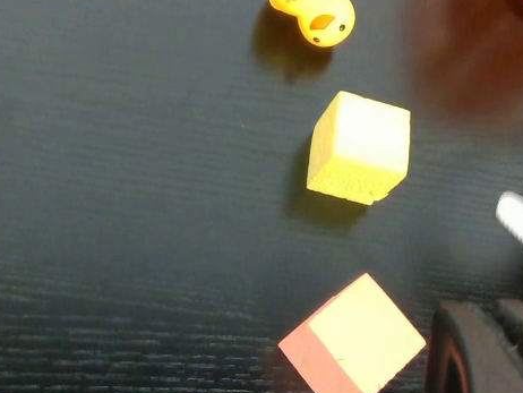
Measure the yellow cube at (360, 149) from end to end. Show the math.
Actual size: about 5.0 cm
Edge pixels: (347, 198), (374, 101)
Size in the image = sqrt((374 - 347)^2 + (198 - 101)^2) = 101 px
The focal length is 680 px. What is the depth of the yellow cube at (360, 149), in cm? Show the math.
Depth = focal length * actual size / size in the image = 680 * 5.0 / 101 = 33.7 cm
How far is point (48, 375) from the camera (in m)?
0.275
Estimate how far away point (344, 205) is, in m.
0.346
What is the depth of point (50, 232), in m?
0.302
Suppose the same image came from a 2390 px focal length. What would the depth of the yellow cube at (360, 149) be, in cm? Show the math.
Depth = focal length * actual size / size in the image = 2390 * 5.0 / 101 = 118.3 cm
